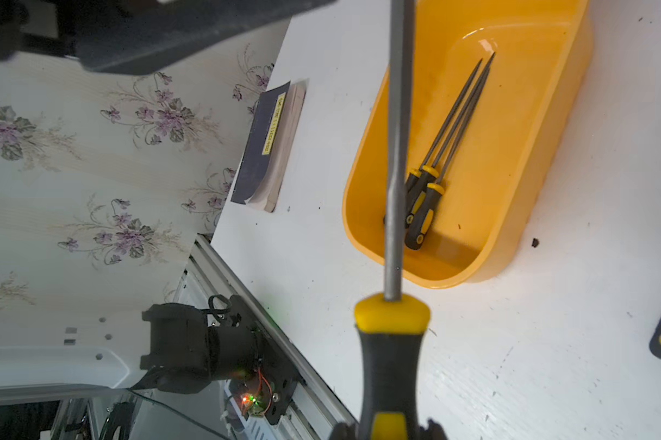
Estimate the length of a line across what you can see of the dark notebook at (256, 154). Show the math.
Physical size ≈ 17.6 cm
Edges: (243, 203), (275, 88)
Size in pixels = √((275 - 243)² + (203 - 88)²) = 119 px
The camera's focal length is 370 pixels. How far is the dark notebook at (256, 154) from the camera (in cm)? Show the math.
Depth = focal length · physical size / size in pixels = 370 · 17.6 / 119 = 54.7 cm
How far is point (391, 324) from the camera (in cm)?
7.9
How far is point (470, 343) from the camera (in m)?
0.303
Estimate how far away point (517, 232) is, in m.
0.272
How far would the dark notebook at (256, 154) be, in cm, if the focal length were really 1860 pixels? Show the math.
Depth = focal length · physical size / size in pixels = 1860 · 17.6 / 119 = 275.1 cm
